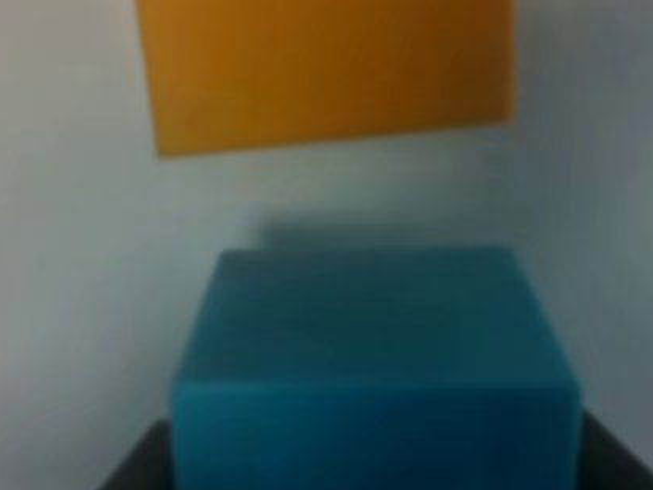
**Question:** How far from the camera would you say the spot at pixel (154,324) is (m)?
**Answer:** 0.145

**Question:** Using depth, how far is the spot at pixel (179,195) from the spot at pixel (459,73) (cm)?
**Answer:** 4.7

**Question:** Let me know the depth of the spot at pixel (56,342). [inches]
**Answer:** 5.7

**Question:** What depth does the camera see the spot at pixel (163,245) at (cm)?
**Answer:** 14.1

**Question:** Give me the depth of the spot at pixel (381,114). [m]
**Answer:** 0.113

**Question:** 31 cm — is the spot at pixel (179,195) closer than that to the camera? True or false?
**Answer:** true

